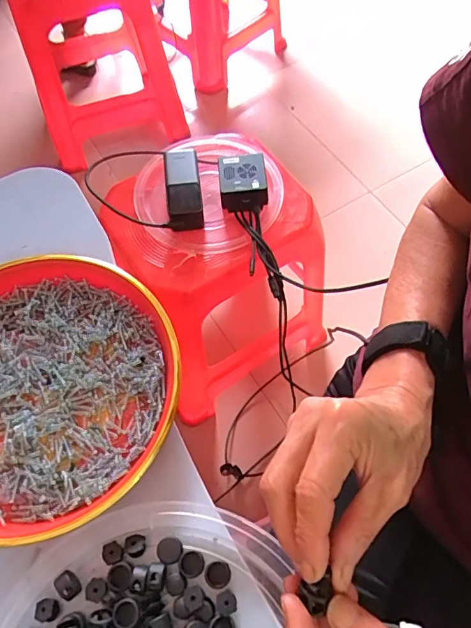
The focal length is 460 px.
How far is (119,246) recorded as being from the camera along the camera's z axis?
2.311 ft

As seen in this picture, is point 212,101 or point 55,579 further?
point 212,101

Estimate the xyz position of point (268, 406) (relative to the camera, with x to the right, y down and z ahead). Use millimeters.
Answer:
(78, 219, 1101)

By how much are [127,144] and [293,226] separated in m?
0.946

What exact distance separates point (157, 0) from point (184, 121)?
477 mm

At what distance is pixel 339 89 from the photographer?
5.817 feet

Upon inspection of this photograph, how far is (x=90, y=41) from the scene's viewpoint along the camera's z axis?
1.565 metres

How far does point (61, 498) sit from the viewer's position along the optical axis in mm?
335

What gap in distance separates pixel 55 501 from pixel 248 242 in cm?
48.0

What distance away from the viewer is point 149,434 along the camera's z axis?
345 mm

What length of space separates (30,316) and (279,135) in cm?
137.6

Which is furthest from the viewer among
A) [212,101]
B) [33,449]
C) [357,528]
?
[212,101]

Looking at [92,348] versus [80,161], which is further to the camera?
[80,161]

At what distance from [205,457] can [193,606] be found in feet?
2.429

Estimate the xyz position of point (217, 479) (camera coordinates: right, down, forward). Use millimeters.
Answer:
(-38, 355, 995)

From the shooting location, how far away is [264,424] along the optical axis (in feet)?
3.522

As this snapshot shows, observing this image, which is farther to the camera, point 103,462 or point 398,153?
point 398,153

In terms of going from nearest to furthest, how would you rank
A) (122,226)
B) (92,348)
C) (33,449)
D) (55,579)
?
(55,579), (33,449), (92,348), (122,226)

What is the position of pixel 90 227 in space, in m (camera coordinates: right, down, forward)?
(-0.144, -0.086, 0.458)

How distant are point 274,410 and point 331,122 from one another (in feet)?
3.825

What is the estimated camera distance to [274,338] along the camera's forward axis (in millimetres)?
967

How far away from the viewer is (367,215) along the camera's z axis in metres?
1.324

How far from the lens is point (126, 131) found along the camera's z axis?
56.47 inches
